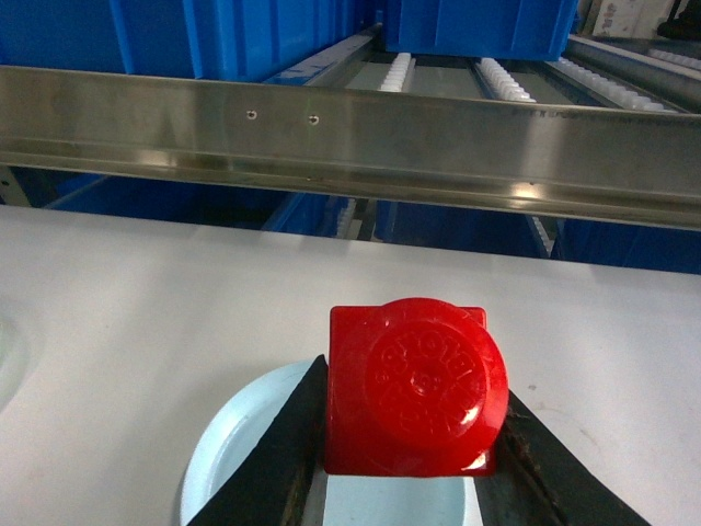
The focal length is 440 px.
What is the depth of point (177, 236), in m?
0.509
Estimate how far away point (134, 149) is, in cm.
42.7
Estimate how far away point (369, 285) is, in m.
0.452
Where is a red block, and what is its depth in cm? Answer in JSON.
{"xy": [420, 384], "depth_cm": 7.0}
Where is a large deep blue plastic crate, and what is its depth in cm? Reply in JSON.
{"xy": [527, 30], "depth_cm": 76.9}
